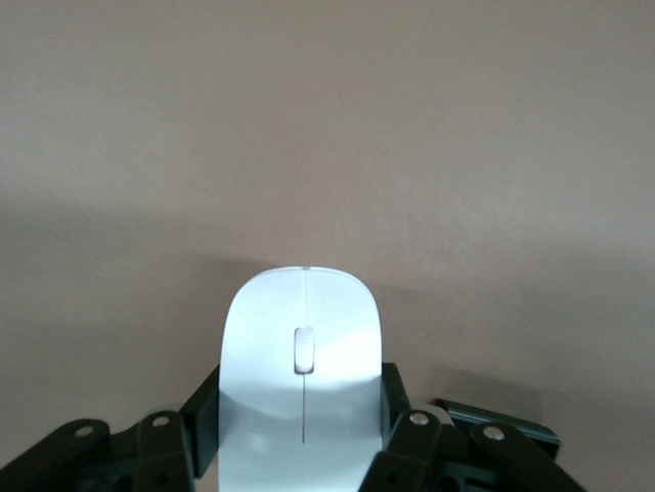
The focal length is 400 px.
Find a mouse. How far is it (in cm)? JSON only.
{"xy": [301, 371], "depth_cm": 13.4}
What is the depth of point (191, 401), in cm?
13.0
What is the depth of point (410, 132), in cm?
21.9
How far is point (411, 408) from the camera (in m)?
0.124
